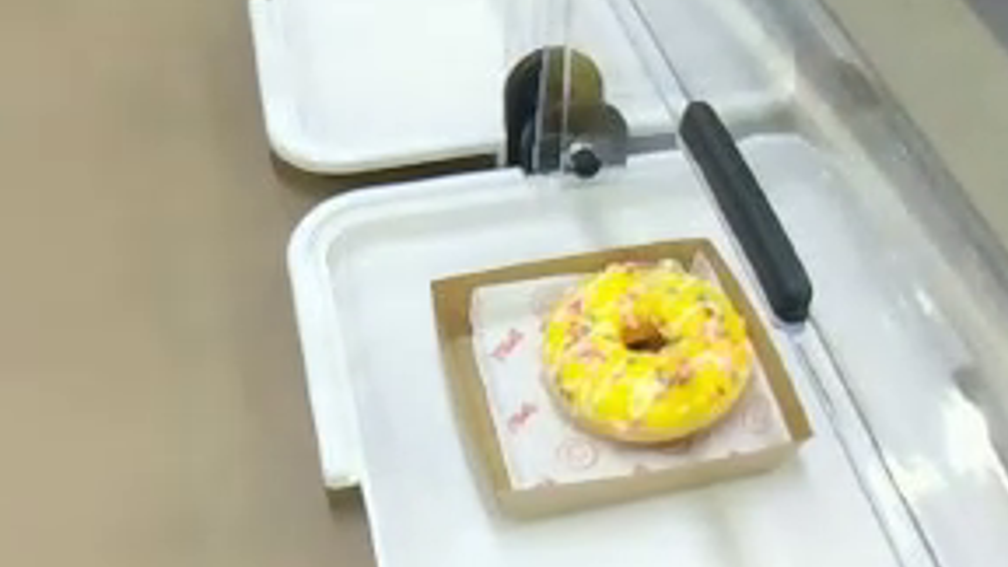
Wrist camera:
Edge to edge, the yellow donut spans 9 cm.
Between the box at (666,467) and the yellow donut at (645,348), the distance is 7 cm.
